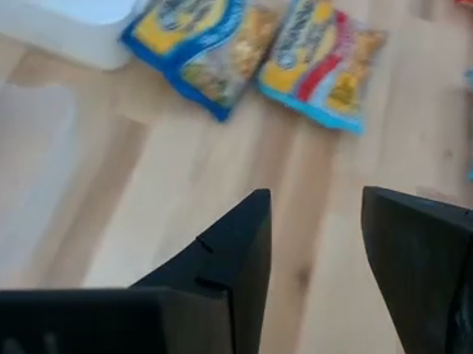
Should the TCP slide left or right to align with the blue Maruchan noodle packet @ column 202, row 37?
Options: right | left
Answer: left
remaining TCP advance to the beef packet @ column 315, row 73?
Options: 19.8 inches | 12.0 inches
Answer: 12.0 inches
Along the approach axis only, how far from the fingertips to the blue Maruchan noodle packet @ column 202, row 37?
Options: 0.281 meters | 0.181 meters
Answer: 0.281 meters
